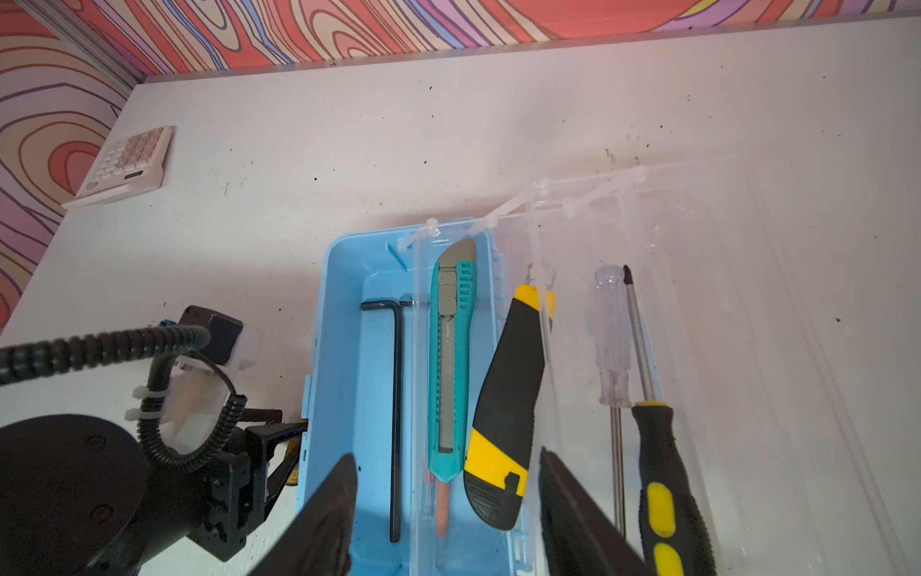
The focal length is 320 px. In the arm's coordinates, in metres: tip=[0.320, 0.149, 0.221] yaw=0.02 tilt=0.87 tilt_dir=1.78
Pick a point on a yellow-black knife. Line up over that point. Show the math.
Yellow-black knife: pixel (509, 399)
Going straight down, the gripper lands at: (480, 445)
Gap right in the image ~ 0.021 m
Gap up in the image ~ 0.026 m
Image right, in the arm's axes = (cos(yaw), sin(yaw)) = (cos(0.02), sin(0.02)) = (1.000, 0.020)
Image up, in the arm's axes = (-sin(yaw), cos(yaw)) = (-0.020, 1.000)
Move = gap right * image right + gap up * image up = 0.021 * (1.000, 0.020) + 0.026 * (-0.020, 1.000) = (0.020, 0.026) m
New position = tip + move = (0.320, 0.149) + (0.020, 0.026) = (0.340, 0.175) m
Distance to move = sqrt(0.020**2 + 0.026**2) = 0.033 m
Lined up before moving (within 0.02 m)? 0.033 >= 0.02, so no
